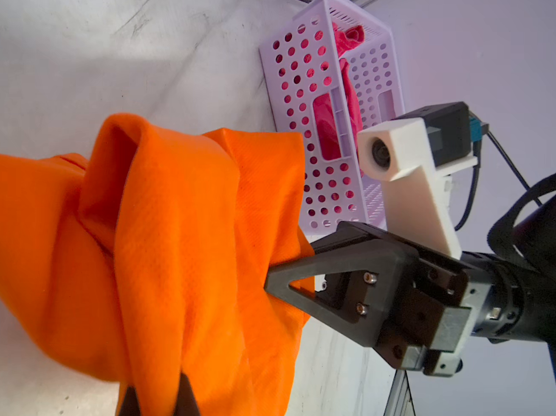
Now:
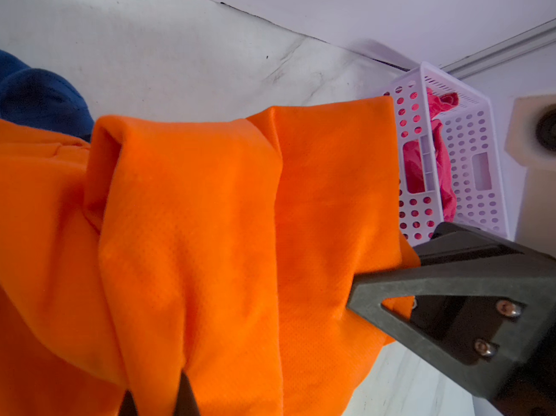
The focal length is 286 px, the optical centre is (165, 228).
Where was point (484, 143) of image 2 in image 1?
[388, 80]
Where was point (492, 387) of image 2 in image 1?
moved
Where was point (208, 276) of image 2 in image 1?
moved
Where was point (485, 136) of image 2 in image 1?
[388, 72]
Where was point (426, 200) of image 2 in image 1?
[343, 167]
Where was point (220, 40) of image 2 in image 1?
out of view
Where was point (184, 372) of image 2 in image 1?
moved
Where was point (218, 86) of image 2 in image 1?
[26, 53]
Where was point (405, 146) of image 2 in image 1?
[316, 101]
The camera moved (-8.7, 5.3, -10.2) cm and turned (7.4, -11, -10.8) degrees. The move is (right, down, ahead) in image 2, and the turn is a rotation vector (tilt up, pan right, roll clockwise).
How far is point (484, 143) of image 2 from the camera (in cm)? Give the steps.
Same point in image 1: (388, 80)
Lens distortion: small, but non-square pixels can throw off triangulation
Depth ≈ 54.3 cm
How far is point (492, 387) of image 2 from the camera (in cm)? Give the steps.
Same point in image 1: it moved, so can't triangulate
Depth ≈ 13.5 cm
